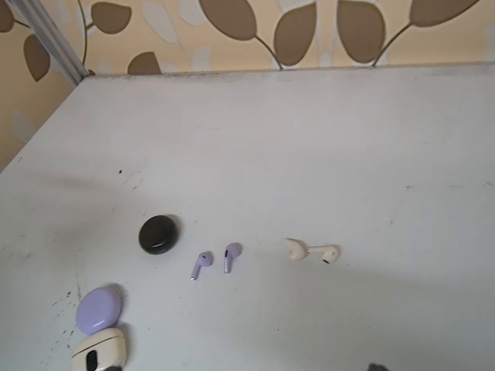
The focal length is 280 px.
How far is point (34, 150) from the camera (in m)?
0.538
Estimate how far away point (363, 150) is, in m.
0.363
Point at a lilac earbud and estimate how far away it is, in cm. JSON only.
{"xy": [206, 257], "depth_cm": 32.0}
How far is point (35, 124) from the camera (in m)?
0.633
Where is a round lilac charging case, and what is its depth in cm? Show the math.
Position in the image: (99, 308)
Edge pixels: (76, 318), (121, 301)
Size in pixels = √((121 − 76)² + (318 − 301)²) = 48 px
Actual size ≈ 5.0 cm
Depth = focal length × actual size / size in pixels = 280 × 5.0 / 48 = 29.2 cm
